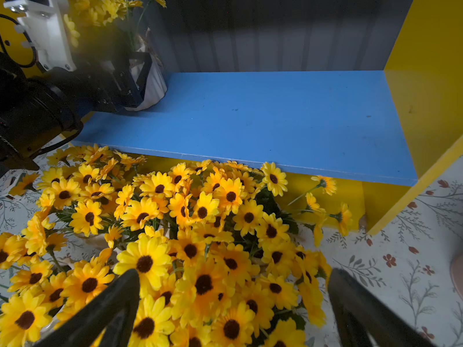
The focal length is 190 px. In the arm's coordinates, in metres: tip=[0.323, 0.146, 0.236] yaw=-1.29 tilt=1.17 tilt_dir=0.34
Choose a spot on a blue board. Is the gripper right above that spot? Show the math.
Blue board: pixel (268, 120)
Where the gripper would land: (251, 306)
Offset right in the picture ≈ 0.032 m
Offset up in the picture ≈ 0.213 m
Picture right, in the arm's axes = (cos(yaw), sin(yaw)) = (cos(-1.29), sin(-1.29)) = (0.277, -0.961)
Picture up, in the arm's axes = (-sin(yaw), cos(yaw)) = (0.961, 0.277)
Move = offset right × picture right + offset up × picture up = 0.032 × (0.277, -0.961) + 0.213 × (0.961, 0.277) = (0.214, 0.028) m
Goal = tip + move = (0.323, 0.146) + (0.214, 0.028) = (0.537, 0.174) m
Distance to move = √(0.214² + 0.028²) = 0.216 m
Lined up (within 0.02 m)? 0.216 ≥ 0.02, so no
